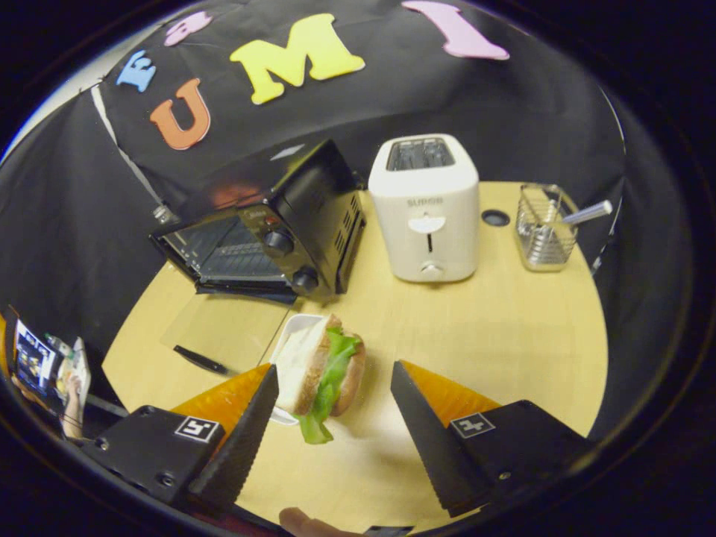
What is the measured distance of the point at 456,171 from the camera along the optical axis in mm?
223

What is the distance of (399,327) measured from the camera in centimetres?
29.4

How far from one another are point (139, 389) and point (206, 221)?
0.459 meters

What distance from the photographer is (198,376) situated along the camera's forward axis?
0.295 m

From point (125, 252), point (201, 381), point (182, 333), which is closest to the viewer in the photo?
point (201, 381)

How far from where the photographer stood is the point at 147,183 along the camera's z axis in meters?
0.762

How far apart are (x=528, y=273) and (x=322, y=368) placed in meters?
0.320

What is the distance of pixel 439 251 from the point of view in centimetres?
27.7

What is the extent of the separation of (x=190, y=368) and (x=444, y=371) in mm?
400

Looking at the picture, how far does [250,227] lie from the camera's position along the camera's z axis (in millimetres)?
239

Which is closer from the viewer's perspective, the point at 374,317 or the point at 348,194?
the point at 374,317

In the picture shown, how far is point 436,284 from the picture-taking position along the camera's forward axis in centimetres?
32.9

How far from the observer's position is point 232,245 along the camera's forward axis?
47.4cm

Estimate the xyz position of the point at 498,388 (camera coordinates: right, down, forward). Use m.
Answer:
(0.160, 0.144, 0.200)

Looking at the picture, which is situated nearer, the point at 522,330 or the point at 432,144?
the point at 522,330

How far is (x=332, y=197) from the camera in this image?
1.074ft

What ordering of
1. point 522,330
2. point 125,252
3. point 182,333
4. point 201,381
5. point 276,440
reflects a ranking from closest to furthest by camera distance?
point 276,440, point 522,330, point 201,381, point 182,333, point 125,252

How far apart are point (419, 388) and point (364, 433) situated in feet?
0.504

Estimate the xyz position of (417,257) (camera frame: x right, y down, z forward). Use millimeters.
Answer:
(73, -15, 291)

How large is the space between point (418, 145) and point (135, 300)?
146.3 centimetres

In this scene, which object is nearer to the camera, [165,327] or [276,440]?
[276,440]

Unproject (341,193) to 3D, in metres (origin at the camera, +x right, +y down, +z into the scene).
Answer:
(-0.023, -0.131, 0.355)

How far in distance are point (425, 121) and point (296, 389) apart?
65.1cm
